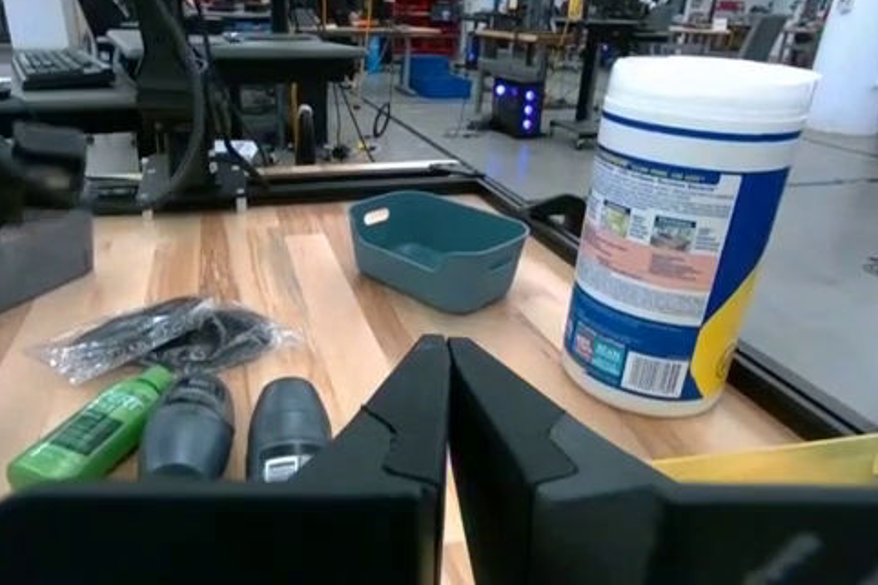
Measured horizontally, which side edge of the photo is a shorter distance from the yellow container @ (873,460): left or right?
right

If I rotate the picture 90 degrees clockwise, is the gripper below or above the green mini bottle @ (88,445)?
below

Looking at a transparency of this image from its reverse side, is the yellow container @ (873,460) to the left or right?
left

If the gripper swept sideways toward the green mini bottle @ (88,445), which of its sides, left or right, would the gripper reach first, as seen from the camera?
right

